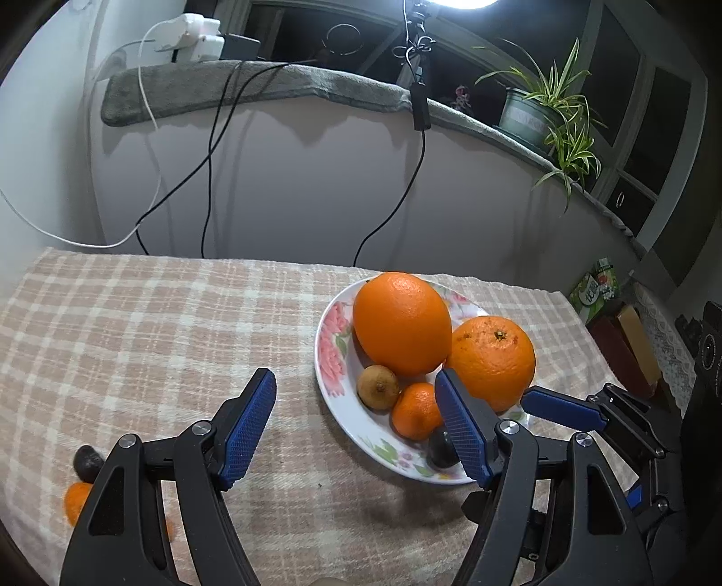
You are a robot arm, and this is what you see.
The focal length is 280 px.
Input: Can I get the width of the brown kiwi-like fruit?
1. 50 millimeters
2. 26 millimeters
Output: 2
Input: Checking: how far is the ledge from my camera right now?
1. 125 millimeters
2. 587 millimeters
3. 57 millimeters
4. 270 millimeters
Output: 4
